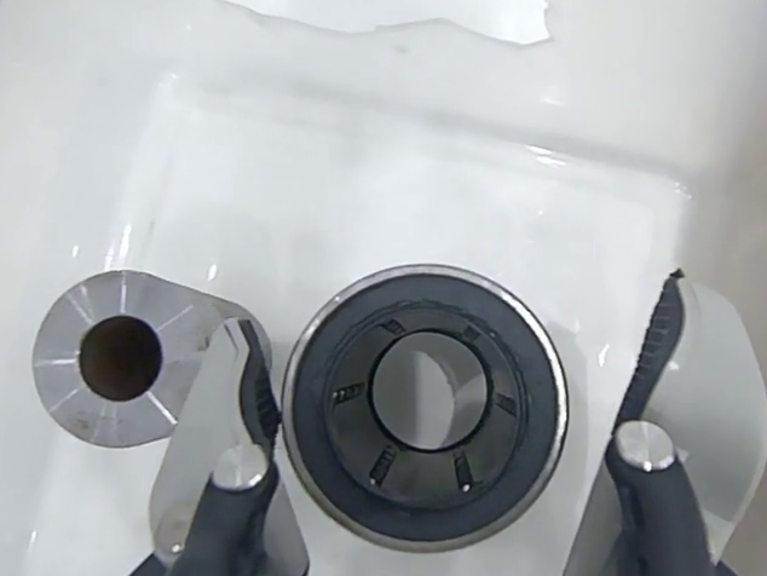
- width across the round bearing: 5.0 cm
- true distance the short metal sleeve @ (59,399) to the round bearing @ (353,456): 6.8 cm
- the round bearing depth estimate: 10.4 cm
